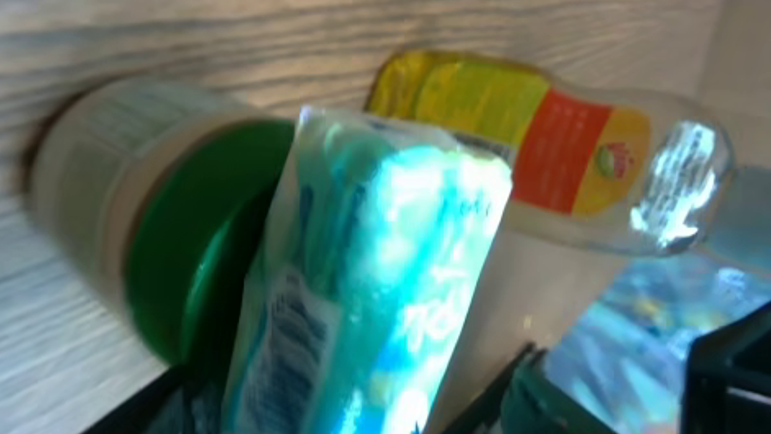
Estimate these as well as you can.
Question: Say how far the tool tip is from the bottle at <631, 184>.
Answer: About 12.6 centimeters.

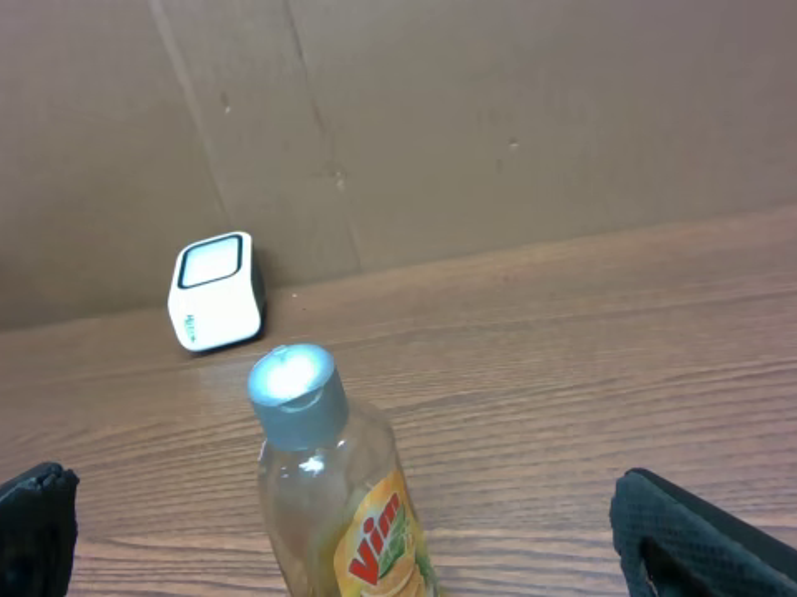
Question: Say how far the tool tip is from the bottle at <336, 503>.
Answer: About 9.8 centimeters.

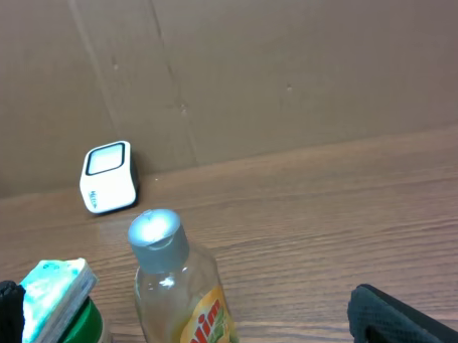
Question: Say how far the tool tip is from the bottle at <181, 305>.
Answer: About 9.8 centimeters.

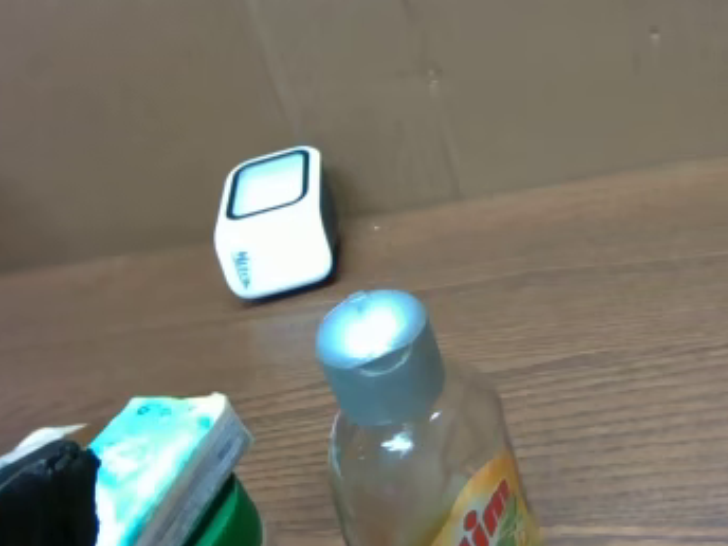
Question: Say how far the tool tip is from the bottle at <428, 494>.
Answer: About 9.8 centimeters.

